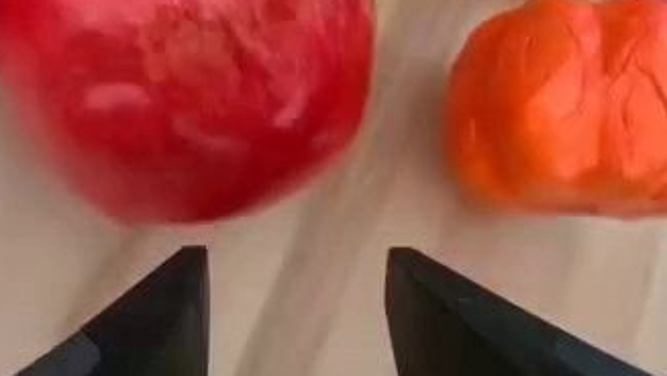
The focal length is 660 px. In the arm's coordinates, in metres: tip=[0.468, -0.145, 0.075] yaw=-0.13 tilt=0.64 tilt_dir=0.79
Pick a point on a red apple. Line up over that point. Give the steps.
Red apple: pixel (180, 25)
Spot straight below the gripper: (162, 275)
Gap right in the picture ~ -0.021 m, ignoring height (the point only appears right of the landing spot because of the viewpoint)
Gap up in the picture ~ 0.041 m
Picture right, in the arm's axes = (cos(yaw), sin(yaw)) = (cos(-0.13), sin(-0.13)) = (0.992, -0.130)
Picture up, in the arm's axes = (-sin(yaw), cos(yaw)) = (0.130, 0.992)
Move = gap right * picture right + gap up * picture up = -0.021 * (0.992, -0.130) + 0.041 * (0.130, 0.992) = (-0.016, 0.043) m
Goal = tip + move = (0.468, -0.145) + (-0.016, 0.043) = (0.452, -0.102) m
Distance to move = sqrt((-0.016)**2 + 0.043**2) = 0.046 m
Lined up to begin with (within 0.02 m)? 0.046 >= 0.02, so no
